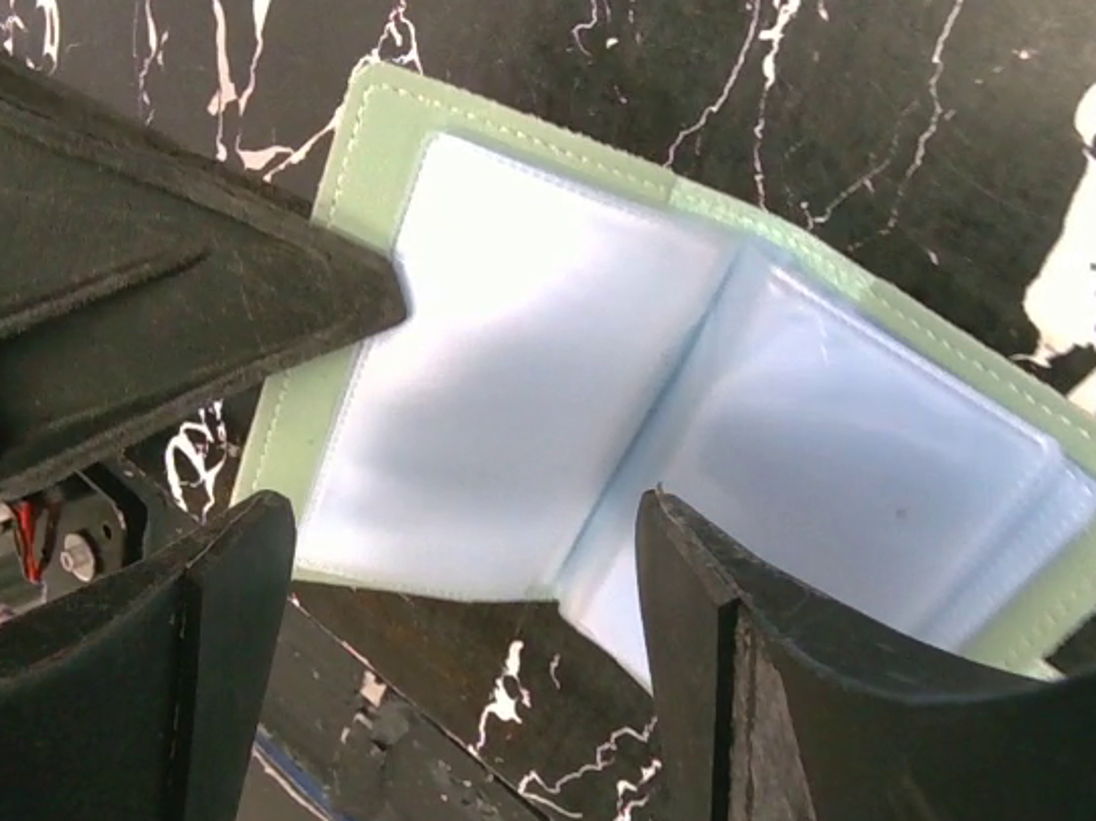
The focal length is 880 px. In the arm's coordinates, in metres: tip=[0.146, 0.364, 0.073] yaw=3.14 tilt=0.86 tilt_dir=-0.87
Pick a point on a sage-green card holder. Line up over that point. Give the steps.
Sage-green card holder: pixel (644, 346)
Going straight down, the gripper lands at: (560, 463)
Error right in the image ≈ 0.015 m
Error up in the image ≈ 0.025 m
Image right, in the arm's axes = (cos(yaw), sin(yaw)) = (cos(3.14), sin(3.14)) = (-1.000, 0.002)
Image up, in the arm's axes = (-sin(yaw), cos(yaw)) = (-0.002, -1.000)
Move = error right * image right + error up * image up = 0.015 * (-1.000, 0.002) + 0.025 * (-0.002, -1.000) = (-0.015, -0.025) m
Goal = tip + move = (0.146, 0.364) + (-0.015, -0.025) = (0.131, 0.339) m
Length of the move = sqrt((-0.015)^2 + (-0.025)^2) = 0.029 m
Lined up before the move (within 0.02 m)? 0.029 >= 0.02, so no
